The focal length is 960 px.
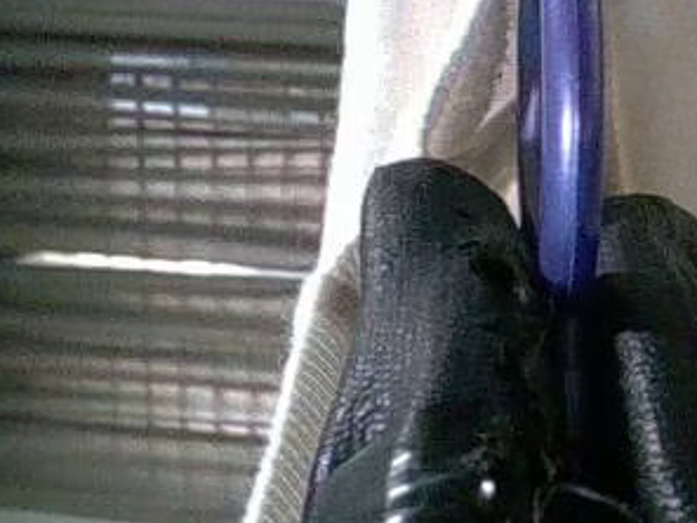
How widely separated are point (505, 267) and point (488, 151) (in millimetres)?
37

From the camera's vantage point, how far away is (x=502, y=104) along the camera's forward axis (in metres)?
0.106

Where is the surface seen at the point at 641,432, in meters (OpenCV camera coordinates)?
(0.019, 0.011, 0.063)

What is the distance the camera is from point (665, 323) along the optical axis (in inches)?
2.66

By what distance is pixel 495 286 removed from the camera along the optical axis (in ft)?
0.229

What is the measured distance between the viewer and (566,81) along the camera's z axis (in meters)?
0.077

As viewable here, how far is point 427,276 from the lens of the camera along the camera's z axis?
71 mm

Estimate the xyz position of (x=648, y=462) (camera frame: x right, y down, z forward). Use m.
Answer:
(0.019, 0.013, 0.062)

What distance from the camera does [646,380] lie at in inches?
2.56

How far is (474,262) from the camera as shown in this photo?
0.235 ft

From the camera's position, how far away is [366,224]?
8.3 cm

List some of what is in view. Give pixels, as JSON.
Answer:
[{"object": "purple hanger", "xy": [568, 57]}]
